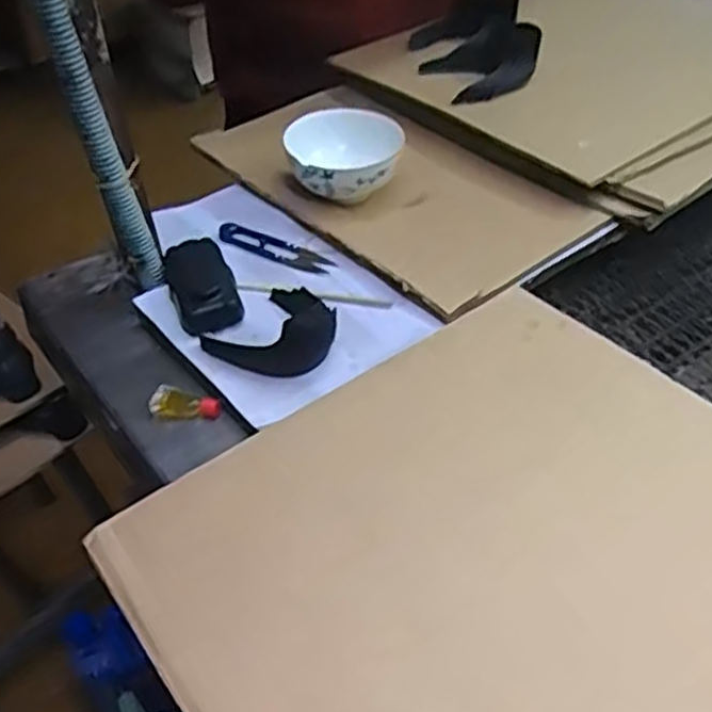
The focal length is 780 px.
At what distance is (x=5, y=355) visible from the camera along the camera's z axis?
926 mm

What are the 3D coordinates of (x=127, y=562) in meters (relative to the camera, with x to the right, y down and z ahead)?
(-0.133, 0.120, 0.456)

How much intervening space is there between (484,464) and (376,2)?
2.287ft

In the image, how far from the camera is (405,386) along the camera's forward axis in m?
0.534

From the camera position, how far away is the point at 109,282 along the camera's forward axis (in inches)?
28.38

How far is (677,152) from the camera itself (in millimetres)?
778

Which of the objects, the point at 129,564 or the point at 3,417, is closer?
the point at 129,564

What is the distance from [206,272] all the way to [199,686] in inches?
14.33

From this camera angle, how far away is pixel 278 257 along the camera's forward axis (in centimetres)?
72.0

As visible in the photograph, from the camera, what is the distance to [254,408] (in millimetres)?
575

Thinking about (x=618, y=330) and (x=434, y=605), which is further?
(x=618, y=330)

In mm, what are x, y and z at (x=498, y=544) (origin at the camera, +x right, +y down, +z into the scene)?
(83, 110, 455)

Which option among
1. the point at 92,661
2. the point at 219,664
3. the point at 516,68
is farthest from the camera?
the point at 92,661

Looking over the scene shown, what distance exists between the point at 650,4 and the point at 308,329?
750 millimetres

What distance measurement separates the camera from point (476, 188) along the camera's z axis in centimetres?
76.6

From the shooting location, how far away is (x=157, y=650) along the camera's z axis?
1.365 feet

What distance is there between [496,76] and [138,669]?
0.870 meters

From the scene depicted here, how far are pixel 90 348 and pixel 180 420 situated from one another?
0.120 m

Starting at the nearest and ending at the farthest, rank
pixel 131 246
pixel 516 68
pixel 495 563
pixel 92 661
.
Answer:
pixel 495 563, pixel 131 246, pixel 516 68, pixel 92 661

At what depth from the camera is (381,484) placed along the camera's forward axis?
1.573ft

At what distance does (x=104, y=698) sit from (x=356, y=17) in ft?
3.114

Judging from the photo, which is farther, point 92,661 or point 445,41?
point 92,661

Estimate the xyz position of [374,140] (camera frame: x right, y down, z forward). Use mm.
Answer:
(18, -212, 770)
